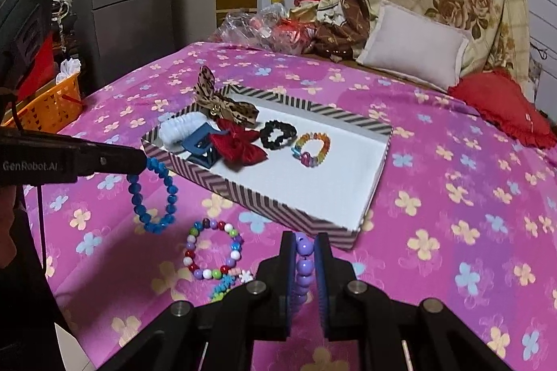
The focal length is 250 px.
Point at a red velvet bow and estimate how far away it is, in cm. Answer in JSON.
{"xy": [234, 146], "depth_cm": 32.2}
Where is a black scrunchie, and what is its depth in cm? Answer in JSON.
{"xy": [288, 130], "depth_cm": 36.0}
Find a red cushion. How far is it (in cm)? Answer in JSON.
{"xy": [493, 94], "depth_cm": 56.6}
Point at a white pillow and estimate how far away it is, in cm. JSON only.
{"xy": [406, 45], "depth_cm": 78.8}
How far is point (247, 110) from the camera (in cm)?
40.1
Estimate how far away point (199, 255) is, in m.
0.226
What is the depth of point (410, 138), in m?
0.418
